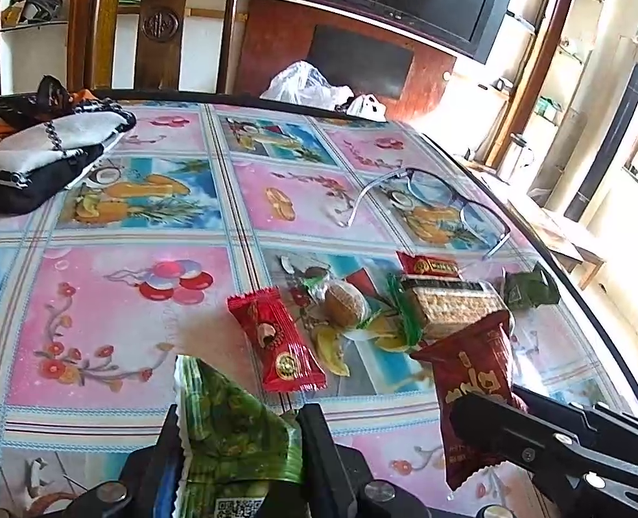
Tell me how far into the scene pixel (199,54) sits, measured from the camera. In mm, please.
1370 mm

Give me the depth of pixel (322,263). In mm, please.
295 mm

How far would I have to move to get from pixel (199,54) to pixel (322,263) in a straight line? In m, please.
1.419 m

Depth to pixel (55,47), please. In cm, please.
103.6 cm

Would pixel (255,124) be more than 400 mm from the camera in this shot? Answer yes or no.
yes

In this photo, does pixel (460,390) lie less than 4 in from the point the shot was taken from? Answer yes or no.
no

